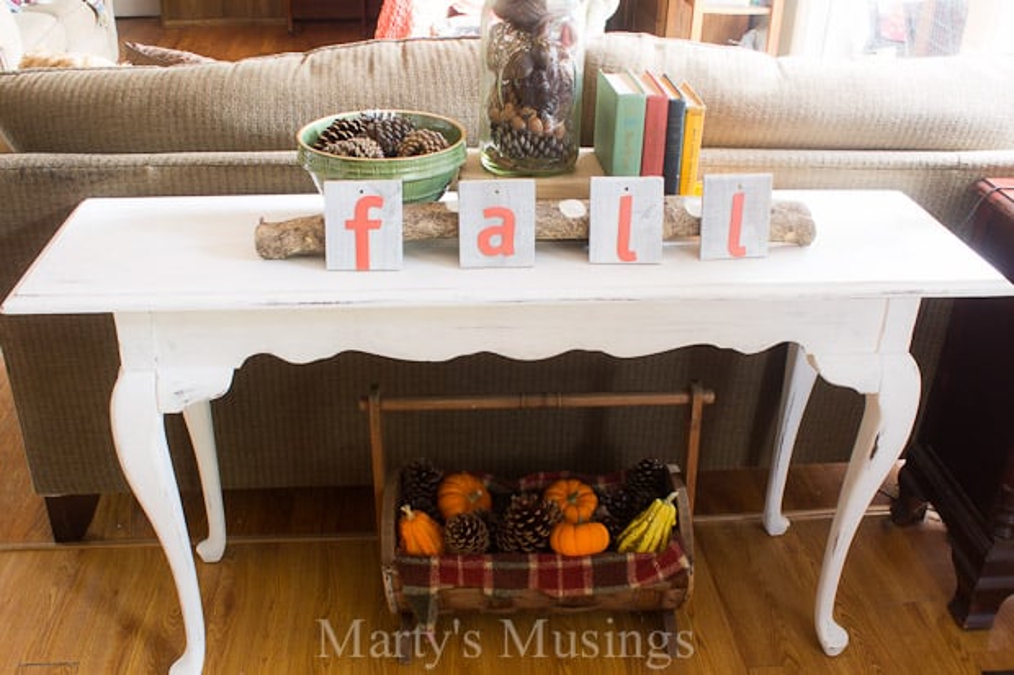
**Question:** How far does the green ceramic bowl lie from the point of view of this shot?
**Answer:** Roughly 2.42 meters.

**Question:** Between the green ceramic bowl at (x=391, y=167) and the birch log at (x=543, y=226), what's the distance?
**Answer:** Roughly 0.26 meters.

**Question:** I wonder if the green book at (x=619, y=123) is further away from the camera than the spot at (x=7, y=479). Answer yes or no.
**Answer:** No.

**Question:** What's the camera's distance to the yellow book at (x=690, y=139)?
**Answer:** Roughly 2.50 meters.

